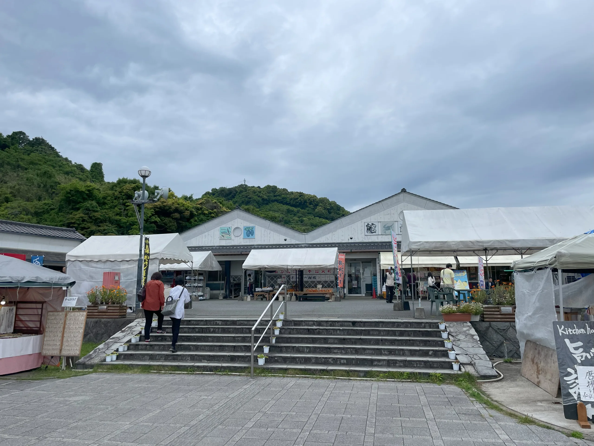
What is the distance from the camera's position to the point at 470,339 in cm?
776

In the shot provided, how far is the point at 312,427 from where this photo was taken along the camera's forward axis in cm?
448

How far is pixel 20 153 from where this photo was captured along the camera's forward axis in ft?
143

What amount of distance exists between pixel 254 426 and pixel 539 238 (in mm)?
8993

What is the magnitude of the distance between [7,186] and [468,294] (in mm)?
42258

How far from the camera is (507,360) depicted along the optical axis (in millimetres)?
8109

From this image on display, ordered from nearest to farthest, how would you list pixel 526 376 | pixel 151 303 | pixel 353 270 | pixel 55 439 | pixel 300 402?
pixel 55 439, pixel 300 402, pixel 526 376, pixel 151 303, pixel 353 270

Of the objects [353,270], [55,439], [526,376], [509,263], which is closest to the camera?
[55,439]

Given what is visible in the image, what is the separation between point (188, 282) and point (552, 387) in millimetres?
20353

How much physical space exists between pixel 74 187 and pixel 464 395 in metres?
38.6

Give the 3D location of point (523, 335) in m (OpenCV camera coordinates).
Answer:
(3.99, 1.99, 6.88)

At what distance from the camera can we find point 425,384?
254 inches

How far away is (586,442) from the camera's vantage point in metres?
3.92

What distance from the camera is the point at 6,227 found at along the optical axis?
2402 cm

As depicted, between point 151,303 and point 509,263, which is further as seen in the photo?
point 509,263

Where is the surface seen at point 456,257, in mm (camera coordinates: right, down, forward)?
(6945, 1478, 16969)

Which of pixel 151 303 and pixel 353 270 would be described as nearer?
pixel 151 303

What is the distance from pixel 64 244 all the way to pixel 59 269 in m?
2.19

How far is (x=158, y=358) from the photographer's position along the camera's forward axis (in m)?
8.02

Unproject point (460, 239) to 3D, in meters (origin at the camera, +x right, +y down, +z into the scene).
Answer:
(4.27, 0.43, 10.16)

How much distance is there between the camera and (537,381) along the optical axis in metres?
6.16

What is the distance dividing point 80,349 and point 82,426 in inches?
145

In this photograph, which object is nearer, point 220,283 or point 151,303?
point 151,303
